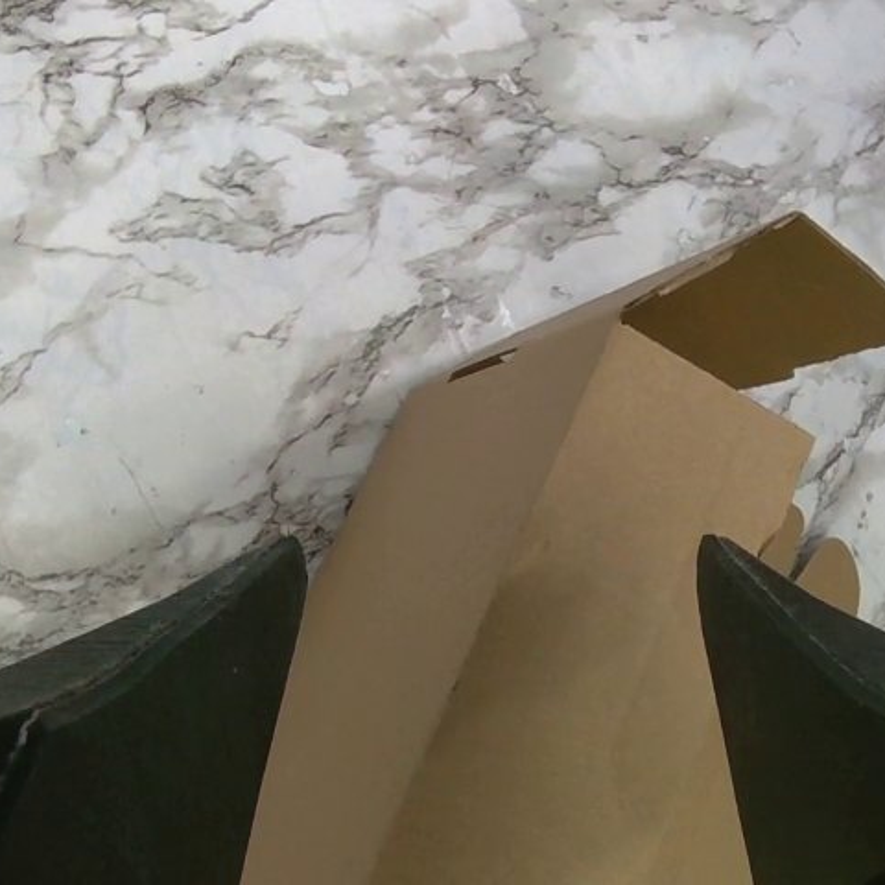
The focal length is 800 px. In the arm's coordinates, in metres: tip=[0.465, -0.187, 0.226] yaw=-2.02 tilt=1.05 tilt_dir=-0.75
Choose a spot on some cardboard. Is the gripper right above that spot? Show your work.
Cardboard: at (498, 751)
Going straight down, the gripper lands at: (286, 544)
Offset right in the picture: about 0.009 m
Offset up in the picture: about -0.041 m
Picture right, in the arm's axes = (cos(yaw), sin(yaw)) = (cos(-2.02), sin(-2.02)) = (-0.434, -0.901)
Picture up, in the arm's axes = (-sin(yaw), cos(yaw)) = (0.901, -0.434)
Move = offset right * picture right + offset up * picture up = 0.009 * (-0.434, -0.901) + (-0.041) * (0.901, -0.434) = (-0.041, 0.010) m
Target = tip + move = (0.465, -0.187) + (-0.041, 0.010) = (0.424, -0.177) m
Distance to move = sqrt((-0.041)^2 + 0.010^2) = 0.042 m
Lined up (within 0.02 m)? 0.042 >= 0.02, so no
